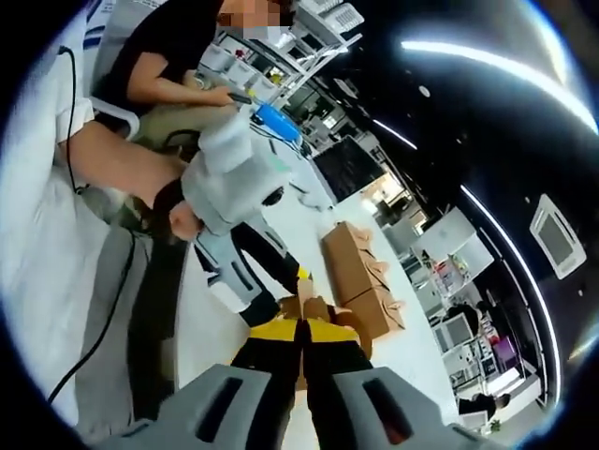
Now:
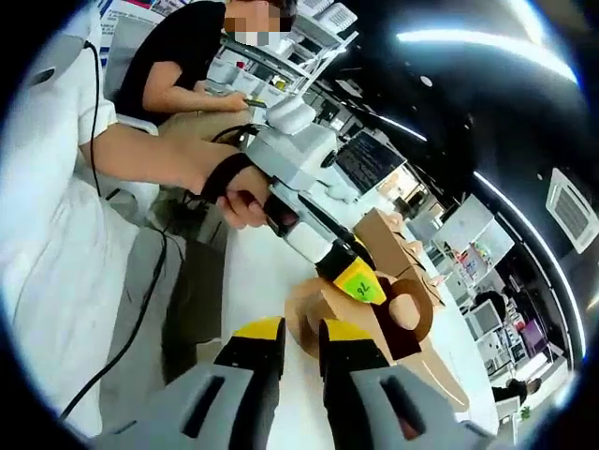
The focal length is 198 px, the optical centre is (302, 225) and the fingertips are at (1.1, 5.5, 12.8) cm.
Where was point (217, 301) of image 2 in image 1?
[173, 311]
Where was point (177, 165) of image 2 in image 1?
[134, 177]
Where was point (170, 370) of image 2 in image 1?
[136, 366]
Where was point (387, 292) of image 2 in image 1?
[333, 320]
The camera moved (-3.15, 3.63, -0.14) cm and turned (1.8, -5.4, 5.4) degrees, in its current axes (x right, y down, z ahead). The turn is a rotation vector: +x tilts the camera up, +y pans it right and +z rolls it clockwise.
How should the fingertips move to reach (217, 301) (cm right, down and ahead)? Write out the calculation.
Same point in image 1: (173, 311)
Lens distortion: too large to triangulate
Depth by eye ≈ 29.1 cm
Right of the camera ≈ -14.1 cm
Down from the camera ≈ 12.6 cm
From the fingertips = (right, down, depth) − fingertips = (-14.1, 12.6, 29.1) − (1.1, 5.5, 12.8) = (-15.2, 7.1, 16.3) cm
Is that point where the fingertips would close? no
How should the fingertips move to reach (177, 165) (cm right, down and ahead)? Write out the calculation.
Same point in image 1: (134, 177)
Lens distortion: too large to triangulate
Depth by eye ≈ 17.4 cm
Right of the camera ≈ -13.4 cm
Down from the camera ≈ -6.4 cm
From the fingertips = (right, down, depth) − fingertips = (-13.4, -6.4, 17.4) − (1.1, 5.5, 12.8) = (-14.5, -11.9, 4.6) cm
Is that point where the fingertips would close? no
